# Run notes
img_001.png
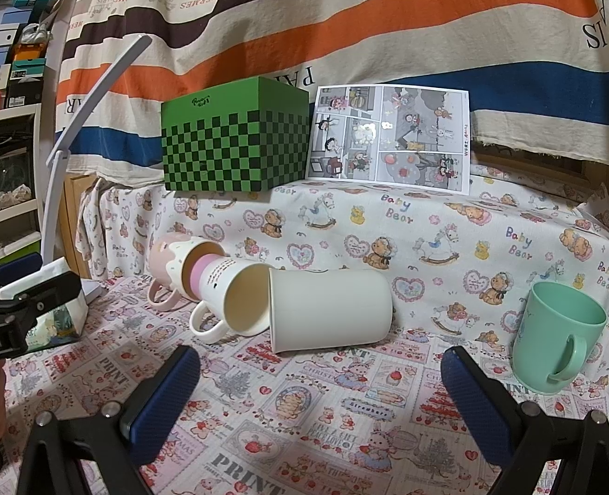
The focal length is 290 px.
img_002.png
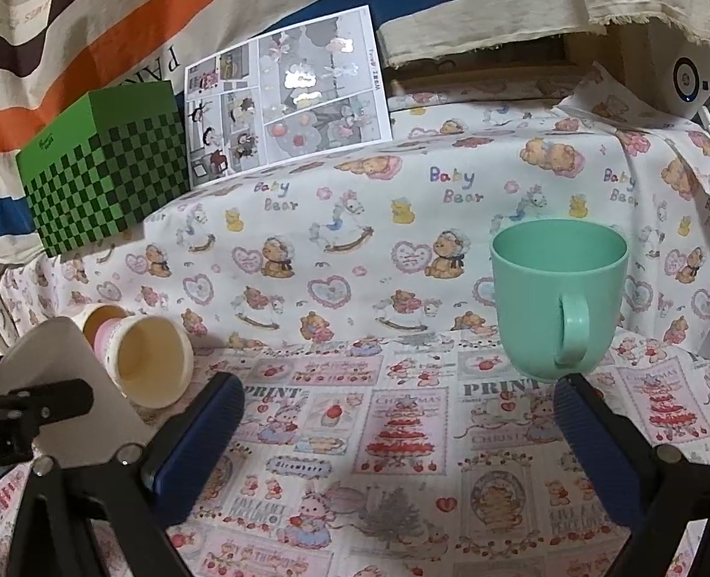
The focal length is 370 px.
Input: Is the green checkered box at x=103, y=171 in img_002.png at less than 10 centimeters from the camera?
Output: no
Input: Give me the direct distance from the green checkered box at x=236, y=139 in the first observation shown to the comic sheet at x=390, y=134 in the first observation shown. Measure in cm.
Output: 19.8
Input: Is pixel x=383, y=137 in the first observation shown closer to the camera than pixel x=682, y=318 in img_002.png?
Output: no
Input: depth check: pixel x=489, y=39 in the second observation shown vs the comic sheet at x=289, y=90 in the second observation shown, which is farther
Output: comic sheet at x=289, y=90 in the second observation shown
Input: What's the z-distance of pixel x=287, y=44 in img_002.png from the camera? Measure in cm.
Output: 31.5
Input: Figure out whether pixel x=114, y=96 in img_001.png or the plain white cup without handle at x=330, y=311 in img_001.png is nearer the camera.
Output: plain white cup without handle at x=330, y=311 in img_001.png
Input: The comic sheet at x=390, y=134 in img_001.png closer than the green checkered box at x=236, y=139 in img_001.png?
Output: no
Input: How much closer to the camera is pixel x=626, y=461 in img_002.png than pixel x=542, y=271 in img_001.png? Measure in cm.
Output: 15.5
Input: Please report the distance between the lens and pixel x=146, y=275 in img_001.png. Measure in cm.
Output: 43.2
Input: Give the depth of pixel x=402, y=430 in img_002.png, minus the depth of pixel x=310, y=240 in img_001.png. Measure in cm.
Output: -11.2
